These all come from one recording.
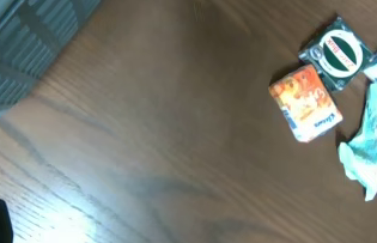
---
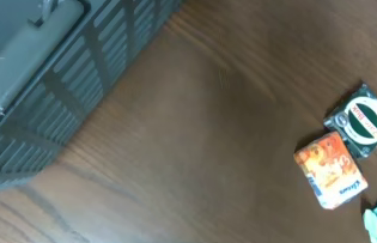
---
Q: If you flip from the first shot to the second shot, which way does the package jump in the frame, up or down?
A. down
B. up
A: A
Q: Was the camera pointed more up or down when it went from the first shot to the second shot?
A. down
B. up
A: B
